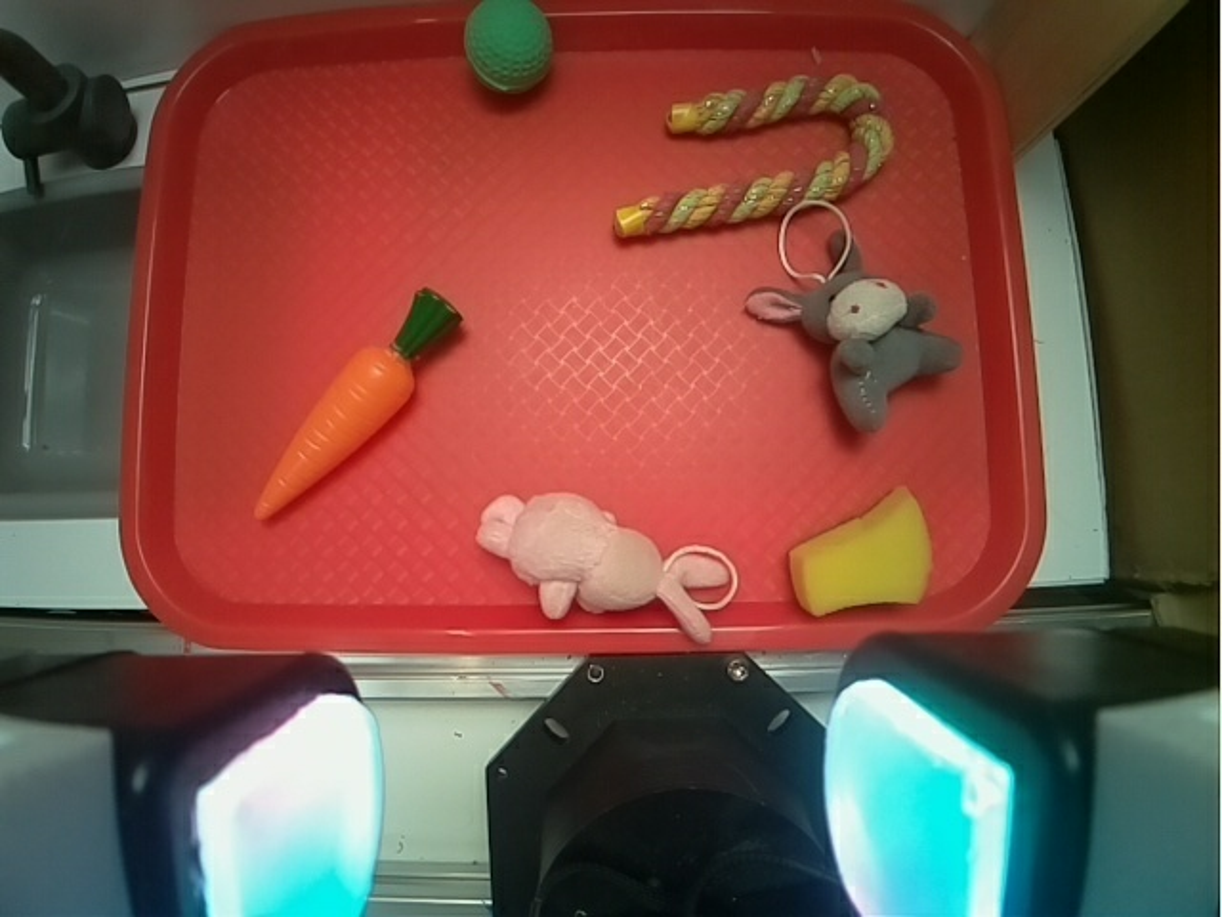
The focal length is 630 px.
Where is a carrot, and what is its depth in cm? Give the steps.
Location: (342, 419)
Edges: (258, 518), (448, 301)
Apparent span = sqrt((448 - 258)**2 + (518 - 301)**2) = 288 px
True span ~ 14.0 cm
Distance from the camera = focal length * true span / apparent span = 630 * 14.0 / 288 = 30.6 cm
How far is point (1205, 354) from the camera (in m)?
0.243
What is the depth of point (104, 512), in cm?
32.5
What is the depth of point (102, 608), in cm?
32.1
